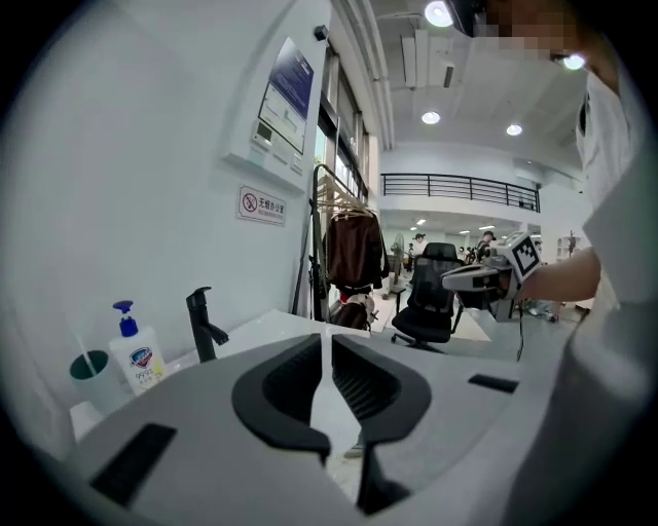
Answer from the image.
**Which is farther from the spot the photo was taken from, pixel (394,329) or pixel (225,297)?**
Farther: pixel (394,329)

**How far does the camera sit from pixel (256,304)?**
That's 55.0 centimetres.

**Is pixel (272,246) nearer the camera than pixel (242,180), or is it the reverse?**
Closer: pixel (242,180)

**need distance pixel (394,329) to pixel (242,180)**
Looks like 220.2 centimetres.

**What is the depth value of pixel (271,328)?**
About 49.5 centimetres from the camera.

